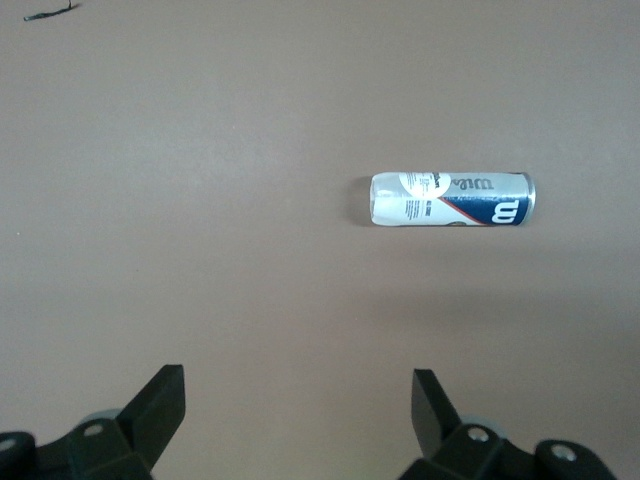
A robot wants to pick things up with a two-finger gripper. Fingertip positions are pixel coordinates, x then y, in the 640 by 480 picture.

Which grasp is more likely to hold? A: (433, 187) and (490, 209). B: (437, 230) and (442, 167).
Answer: B

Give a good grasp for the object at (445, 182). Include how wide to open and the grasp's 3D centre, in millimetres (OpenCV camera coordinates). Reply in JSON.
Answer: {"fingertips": [[446, 231], [448, 166]], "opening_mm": 90, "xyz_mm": [174, -63, 543]}

